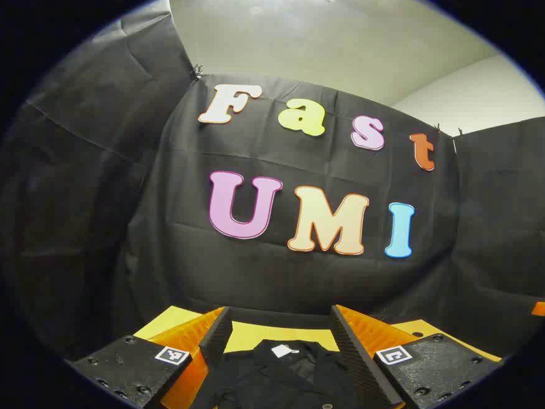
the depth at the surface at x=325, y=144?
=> 80.4 cm
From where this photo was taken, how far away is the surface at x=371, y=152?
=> 77.9 cm
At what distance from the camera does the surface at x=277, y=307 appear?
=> 70.9 cm
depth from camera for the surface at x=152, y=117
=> 67.9 cm
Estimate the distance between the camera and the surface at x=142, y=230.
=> 72.0 cm
